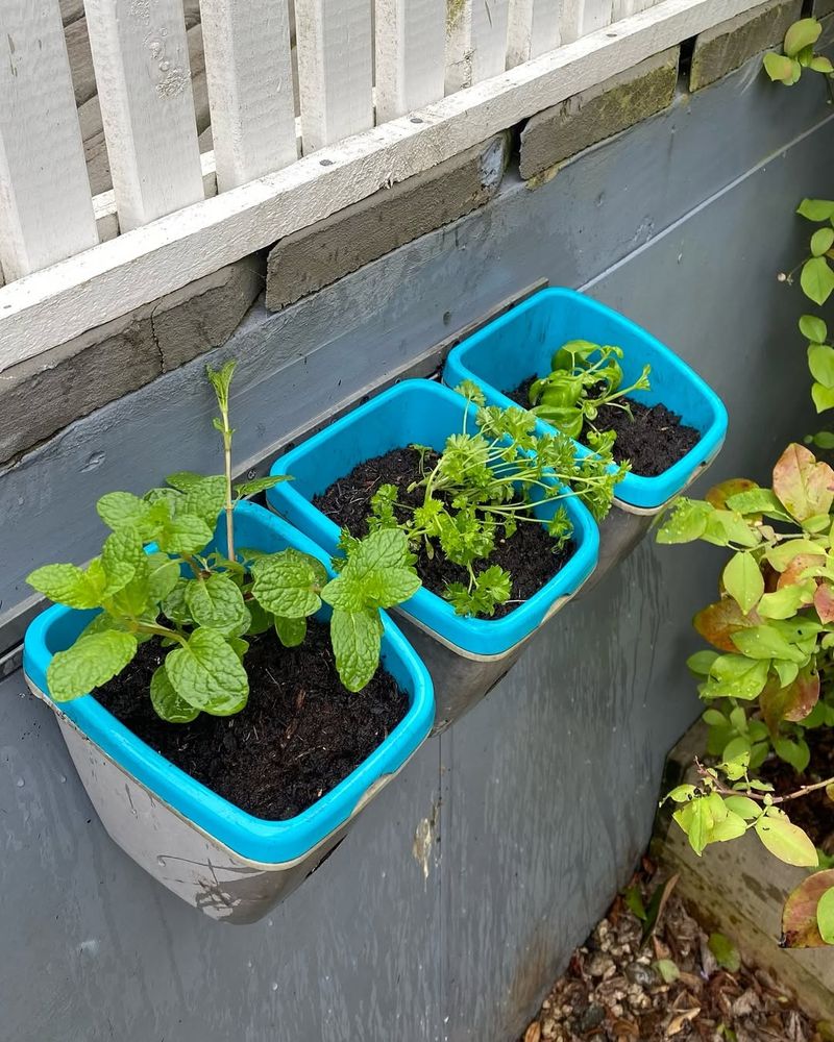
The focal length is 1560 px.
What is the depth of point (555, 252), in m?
1.211
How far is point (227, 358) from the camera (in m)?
0.959
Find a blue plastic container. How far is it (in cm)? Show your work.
Location: (198, 794)
Edges: (26, 672), (401, 766)
Size in pixels = √((401 - 26)² + (766 - 672)²) = 387 px
True size ≈ 21.2 cm
Distance = focal length · true size / size in pixels = 1560 · 21.2 / 387 = 85.5 cm
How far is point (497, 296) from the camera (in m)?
1.177
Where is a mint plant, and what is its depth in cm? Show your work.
Location: (213, 593)
Edges: (38, 590), (419, 584)
Size in pixels = √((419 - 38)² + (590 - 584)²) = 381 px
True size ≈ 21.1 cm
Distance = focal length · true size / size in pixels = 1560 · 21.1 / 381 = 86.4 cm
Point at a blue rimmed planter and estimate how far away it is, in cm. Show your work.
Location: (195, 813)
Edges: (70, 753), (376, 791)
Size in pixels = √((376 - 70)² + (791 - 753)²) = 308 px
True size ≈ 17.3 cm
Distance = focal length · true size / size in pixels = 1560 · 17.3 / 308 = 87.6 cm
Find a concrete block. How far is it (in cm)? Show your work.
Location: (385, 222)
Edges: (268, 284), (510, 149)
Size in pixels = √((510 - 268)² + (284 - 149)²) = 277 px
True size ≈ 18.0 cm
Distance = focal length · true size / size in pixels = 1560 · 18.0 / 277 = 101.4 cm
